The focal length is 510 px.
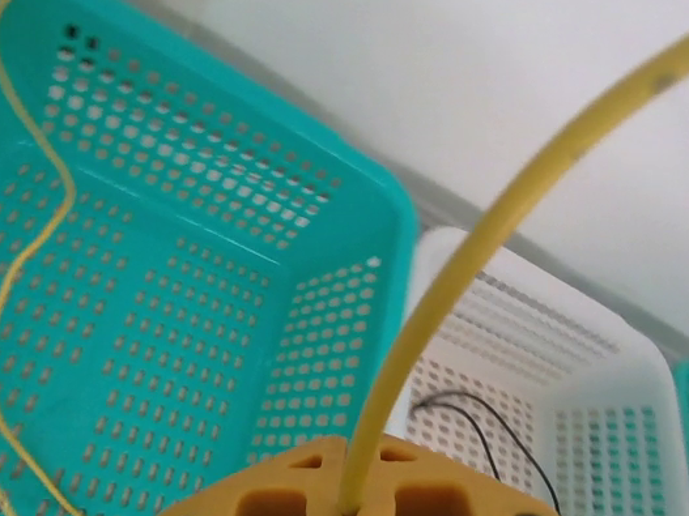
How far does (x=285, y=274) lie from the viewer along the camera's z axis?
0.364m

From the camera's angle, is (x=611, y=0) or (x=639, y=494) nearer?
(x=611, y=0)

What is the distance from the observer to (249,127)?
29.0 cm

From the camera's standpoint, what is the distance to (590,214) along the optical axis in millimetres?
448

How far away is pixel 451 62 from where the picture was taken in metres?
0.358

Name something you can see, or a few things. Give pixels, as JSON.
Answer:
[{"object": "yellow cable", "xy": [454, 288]}]

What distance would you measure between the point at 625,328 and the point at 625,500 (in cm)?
13.0

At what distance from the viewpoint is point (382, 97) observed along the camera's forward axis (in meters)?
0.398

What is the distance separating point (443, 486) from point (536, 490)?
407 mm

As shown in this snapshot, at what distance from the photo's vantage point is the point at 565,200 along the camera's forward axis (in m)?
0.440

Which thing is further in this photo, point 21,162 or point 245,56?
point 245,56

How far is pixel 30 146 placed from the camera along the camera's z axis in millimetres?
303

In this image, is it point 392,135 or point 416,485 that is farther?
point 392,135

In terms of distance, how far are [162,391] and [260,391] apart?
2.35 inches

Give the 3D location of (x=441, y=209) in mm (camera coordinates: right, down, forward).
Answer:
(93, -46, 491)

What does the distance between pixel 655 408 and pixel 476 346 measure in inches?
5.72

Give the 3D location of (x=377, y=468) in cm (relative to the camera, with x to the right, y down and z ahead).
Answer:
(0.5, 3.1, 7.5)

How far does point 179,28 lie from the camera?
1.266 ft
